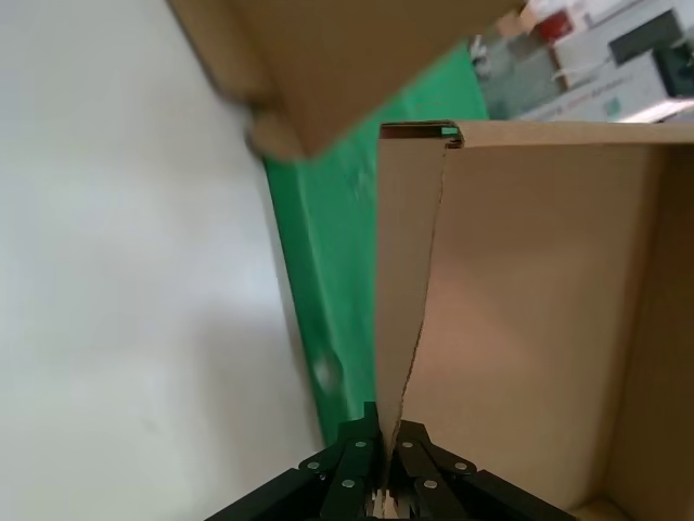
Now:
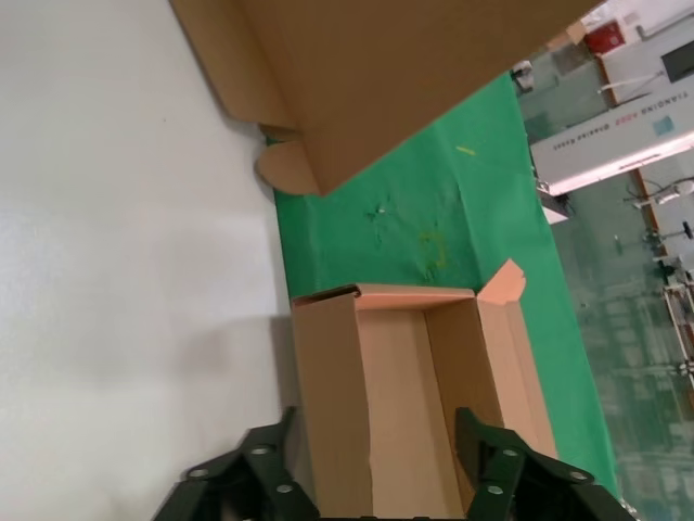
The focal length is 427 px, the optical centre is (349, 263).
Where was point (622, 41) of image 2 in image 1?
[572, 29]
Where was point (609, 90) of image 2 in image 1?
[562, 77]
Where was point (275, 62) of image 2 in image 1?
[260, 41]
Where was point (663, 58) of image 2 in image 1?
[610, 44]
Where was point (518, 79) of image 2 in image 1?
[477, 67]
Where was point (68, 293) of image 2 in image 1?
[95, 246]
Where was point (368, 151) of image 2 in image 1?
[351, 118]
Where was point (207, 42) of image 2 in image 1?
[196, 23]
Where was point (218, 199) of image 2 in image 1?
[216, 166]
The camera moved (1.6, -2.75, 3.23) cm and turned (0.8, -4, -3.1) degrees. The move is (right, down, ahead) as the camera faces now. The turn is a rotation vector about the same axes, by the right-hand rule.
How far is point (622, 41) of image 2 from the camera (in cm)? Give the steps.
Same point in image 1: (572, 29)
Lens distortion: small
Corrected for the turn = (572, 29) rotated by (-0.8, 4, 3.1) degrees = (622, 41)
Parallax in x = 622 − 622 = 0 px, too small to triangulate
Estimated depth ≈ 577.6 cm
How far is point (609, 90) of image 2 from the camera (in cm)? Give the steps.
Same point in image 1: (562, 77)
Lens distortion: small
Corrected for the turn = (562, 77) rotated by (-0.8, 4, 3.1) degrees = (609, 90)
Parallax in x = 609 − 609 = 0 px, too small to triangulate
Estimated depth ≈ 585.4 cm
